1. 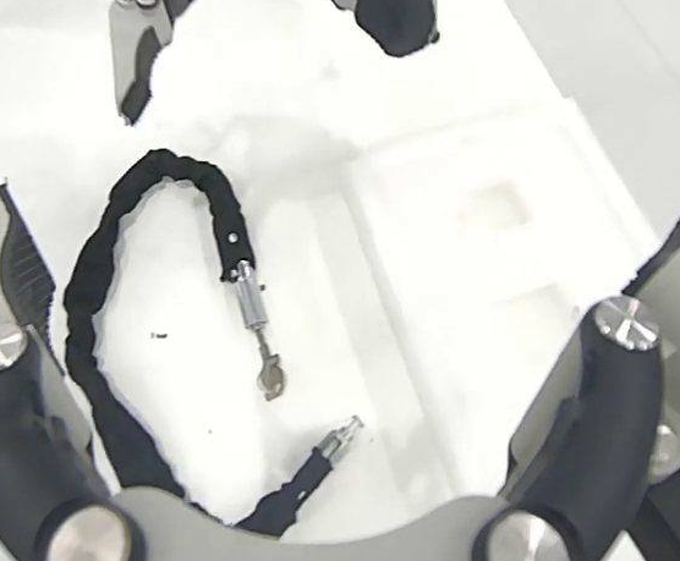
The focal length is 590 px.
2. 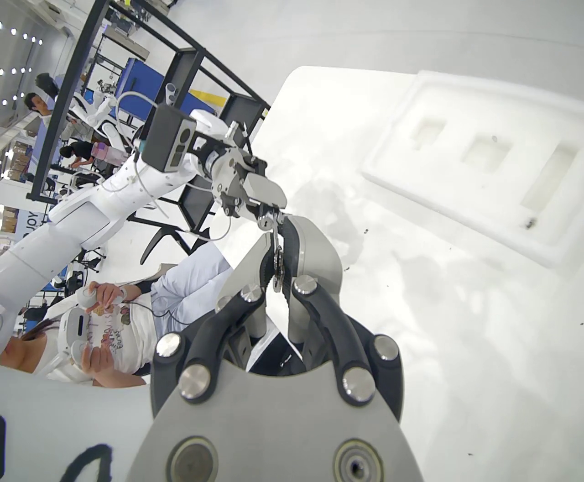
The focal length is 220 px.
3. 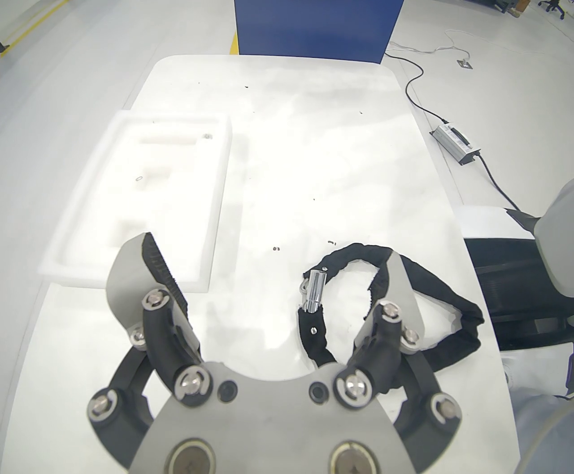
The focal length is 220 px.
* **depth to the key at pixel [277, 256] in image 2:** 0.12 m.
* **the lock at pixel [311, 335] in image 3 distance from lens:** 0.24 m.
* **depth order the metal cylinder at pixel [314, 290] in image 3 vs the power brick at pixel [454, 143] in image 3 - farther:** The power brick.
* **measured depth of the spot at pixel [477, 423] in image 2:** 0.26 m.
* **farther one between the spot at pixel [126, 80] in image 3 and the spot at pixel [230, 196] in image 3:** The spot at pixel [126, 80] in image 3.
